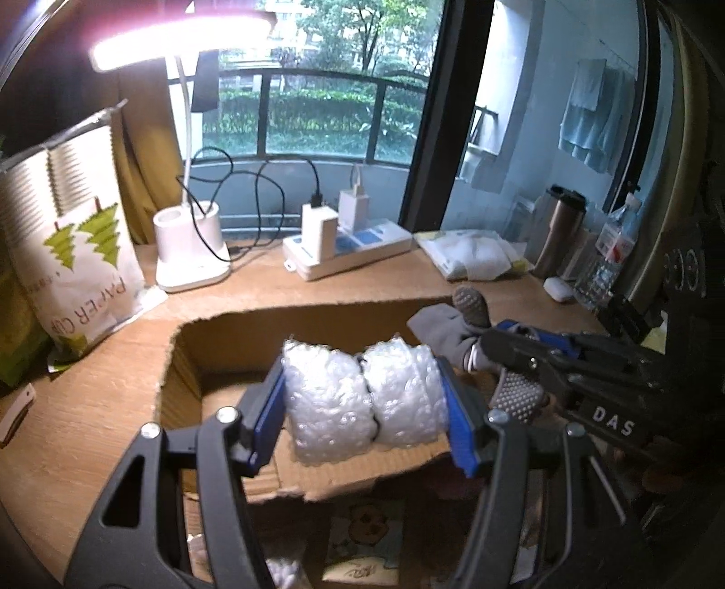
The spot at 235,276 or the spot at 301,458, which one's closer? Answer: The spot at 301,458
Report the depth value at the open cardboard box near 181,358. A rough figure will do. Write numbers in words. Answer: One hundred sixty-eight millimetres
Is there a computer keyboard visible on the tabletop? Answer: No, there is no computer keyboard visible on the tabletop.
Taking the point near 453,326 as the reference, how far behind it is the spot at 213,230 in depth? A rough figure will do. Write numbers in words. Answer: One hundred twenty-six millimetres
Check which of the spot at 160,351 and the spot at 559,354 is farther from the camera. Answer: The spot at 160,351
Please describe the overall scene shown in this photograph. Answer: A gripper with dark arms holds a bubble-wrapped item over an open cardboard box on a wooden surface, while a second dark device marked "DAS" and a gloved hand appear on the right. A lit white lamp, a power strip with chargers, a bag of paper cups and several bottles are arranged around the box. Windows behind the surface show greenery outside.
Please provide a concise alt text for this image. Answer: A gripper holds a bubble-wrapped object above a cardboard box on a wooden surface beside a window.
